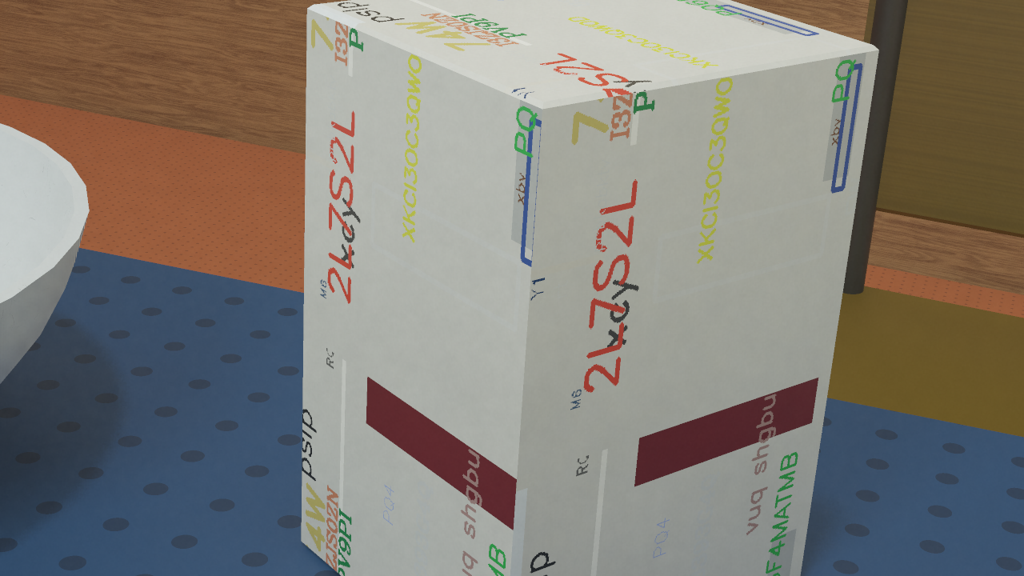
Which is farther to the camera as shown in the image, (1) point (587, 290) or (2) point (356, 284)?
(2) point (356, 284)

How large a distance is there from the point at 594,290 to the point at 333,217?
0.192 ft

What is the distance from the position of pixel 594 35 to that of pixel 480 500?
8.2 centimetres

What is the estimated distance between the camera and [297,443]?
1.235ft

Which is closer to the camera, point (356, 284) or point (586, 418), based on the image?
point (586, 418)

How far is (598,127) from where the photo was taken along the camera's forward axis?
25.6 centimetres

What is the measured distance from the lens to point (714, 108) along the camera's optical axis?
27.0 centimetres

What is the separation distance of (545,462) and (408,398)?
0.032m

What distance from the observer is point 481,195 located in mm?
264

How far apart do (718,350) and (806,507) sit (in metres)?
0.051

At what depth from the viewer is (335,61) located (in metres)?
0.290

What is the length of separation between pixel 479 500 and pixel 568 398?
0.025m

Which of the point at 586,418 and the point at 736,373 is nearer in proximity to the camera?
the point at 586,418

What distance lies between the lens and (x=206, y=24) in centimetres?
325.4

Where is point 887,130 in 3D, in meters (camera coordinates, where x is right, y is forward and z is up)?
(0.344, 1.527, 0.145)

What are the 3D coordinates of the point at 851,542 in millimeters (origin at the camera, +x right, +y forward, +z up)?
(72, 351, -54)

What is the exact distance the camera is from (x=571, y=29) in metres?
0.289

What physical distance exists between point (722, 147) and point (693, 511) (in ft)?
0.231

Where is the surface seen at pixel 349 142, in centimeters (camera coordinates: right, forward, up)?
(-2.9, 29.2, 2.6)

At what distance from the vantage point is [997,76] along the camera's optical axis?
1.474m

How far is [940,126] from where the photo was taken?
1.509 m
